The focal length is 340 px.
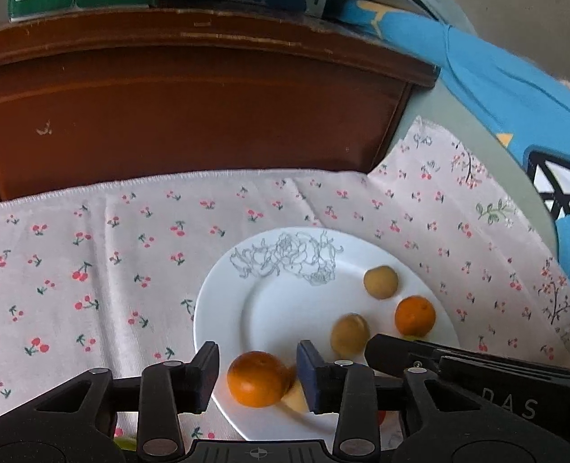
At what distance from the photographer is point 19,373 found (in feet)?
0.474

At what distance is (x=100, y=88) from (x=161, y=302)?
6.96 inches

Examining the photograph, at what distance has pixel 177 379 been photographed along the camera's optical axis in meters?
0.094

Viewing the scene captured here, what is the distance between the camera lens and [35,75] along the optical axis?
185 millimetres

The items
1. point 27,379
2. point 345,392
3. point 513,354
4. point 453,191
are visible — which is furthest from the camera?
point 453,191

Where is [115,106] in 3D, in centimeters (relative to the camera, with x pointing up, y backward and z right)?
(10.7, -24.0, -13.7)

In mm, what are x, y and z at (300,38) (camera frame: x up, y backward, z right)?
(164, -251, 16)

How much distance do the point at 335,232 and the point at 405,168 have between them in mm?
154

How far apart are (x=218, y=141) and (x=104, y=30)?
0.508 ft

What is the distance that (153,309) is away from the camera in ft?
0.683

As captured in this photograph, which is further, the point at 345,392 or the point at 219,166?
the point at 219,166

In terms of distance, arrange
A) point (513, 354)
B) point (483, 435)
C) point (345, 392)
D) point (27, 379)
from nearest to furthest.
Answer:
point (483, 435) → point (345, 392) → point (27, 379) → point (513, 354)

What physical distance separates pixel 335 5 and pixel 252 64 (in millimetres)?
326

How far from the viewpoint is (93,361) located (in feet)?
0.554

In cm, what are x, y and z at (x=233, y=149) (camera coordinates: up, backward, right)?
(8.2, -32.6, -5.0)

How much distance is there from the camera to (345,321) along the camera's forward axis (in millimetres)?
215

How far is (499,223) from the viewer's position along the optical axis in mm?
286

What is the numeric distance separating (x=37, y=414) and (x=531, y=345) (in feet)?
1.209

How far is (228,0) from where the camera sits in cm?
40.8

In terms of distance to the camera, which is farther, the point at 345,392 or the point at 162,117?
the point at 162,117

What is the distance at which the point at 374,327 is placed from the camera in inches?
9.50

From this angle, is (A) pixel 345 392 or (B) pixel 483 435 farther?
(A) pixel 345 392

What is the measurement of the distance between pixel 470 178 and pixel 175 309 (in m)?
0.307
